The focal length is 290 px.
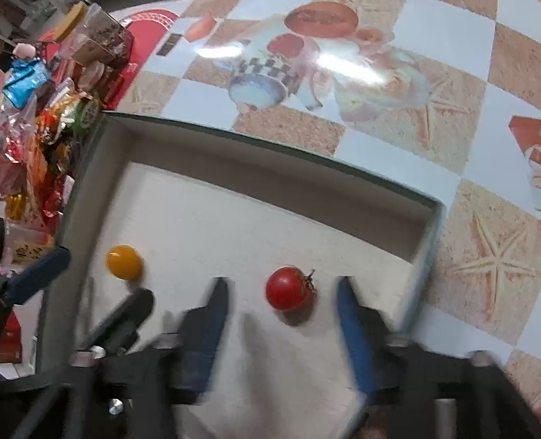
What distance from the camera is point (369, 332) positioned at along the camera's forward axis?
84 mm

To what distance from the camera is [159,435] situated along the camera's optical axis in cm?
4.8

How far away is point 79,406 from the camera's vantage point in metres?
0.054

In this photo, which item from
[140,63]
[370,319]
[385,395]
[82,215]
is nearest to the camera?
[385,395]

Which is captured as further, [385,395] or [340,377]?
[340,377]

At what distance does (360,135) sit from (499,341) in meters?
0.129

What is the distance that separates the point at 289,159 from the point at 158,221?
97mm

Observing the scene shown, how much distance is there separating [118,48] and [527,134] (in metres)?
0.734

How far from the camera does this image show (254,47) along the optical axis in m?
0.177

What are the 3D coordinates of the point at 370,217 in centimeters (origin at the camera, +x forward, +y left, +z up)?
(13.1, -4.7, 0.1)

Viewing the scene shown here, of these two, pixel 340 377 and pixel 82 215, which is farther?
pixel 82 215

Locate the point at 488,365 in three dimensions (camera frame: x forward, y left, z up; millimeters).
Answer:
(59, -63, -43)

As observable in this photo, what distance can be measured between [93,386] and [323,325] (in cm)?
10.2

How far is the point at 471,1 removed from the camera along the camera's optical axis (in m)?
0.125

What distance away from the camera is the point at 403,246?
12.4 centimetres

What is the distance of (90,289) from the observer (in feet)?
0.620

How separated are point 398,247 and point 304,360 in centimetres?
7.0

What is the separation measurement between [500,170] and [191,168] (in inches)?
6.87

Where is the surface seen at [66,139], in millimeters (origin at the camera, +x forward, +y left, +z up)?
(451, 398, 151)

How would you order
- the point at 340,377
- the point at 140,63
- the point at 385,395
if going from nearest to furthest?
1. the point at 385,395
2. the point at 340,377
3. the point at 140,63

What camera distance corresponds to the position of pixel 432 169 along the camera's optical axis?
0.413 feet

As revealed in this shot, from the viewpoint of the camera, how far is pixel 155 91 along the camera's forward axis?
205 millimetres
